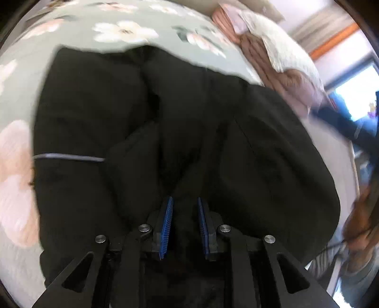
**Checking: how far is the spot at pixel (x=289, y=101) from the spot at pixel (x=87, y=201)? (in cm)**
90.2 centimeters.

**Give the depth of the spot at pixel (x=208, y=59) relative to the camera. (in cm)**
38.4 centimeters.

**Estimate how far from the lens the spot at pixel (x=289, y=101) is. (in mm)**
606 millimeters.

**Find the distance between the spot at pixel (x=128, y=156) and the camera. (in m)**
0.110 meters.

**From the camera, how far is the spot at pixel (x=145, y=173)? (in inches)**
4.5 inches.

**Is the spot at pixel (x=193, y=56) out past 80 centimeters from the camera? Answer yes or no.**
No.

